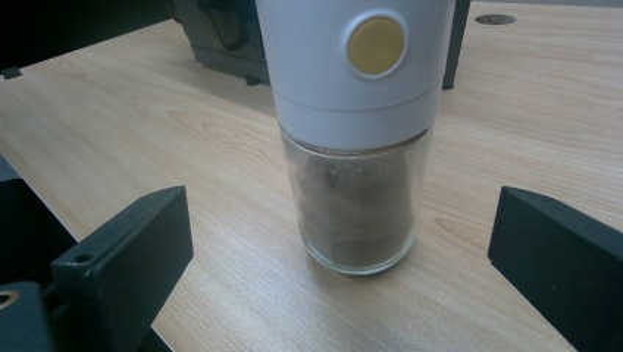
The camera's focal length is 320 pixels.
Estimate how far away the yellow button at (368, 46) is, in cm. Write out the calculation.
True span ≈ 1.4 cm
Endpoints: (348, 46), (403, 46)
Span in pixels = 403 − 348 = 55 px
Distance from the camera = focal length × true span / span in pixels = 320 × 1.4 / 55 = 8.1 cm
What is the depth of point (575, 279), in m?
0.07
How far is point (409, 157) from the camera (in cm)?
11.1
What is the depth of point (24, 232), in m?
0.22
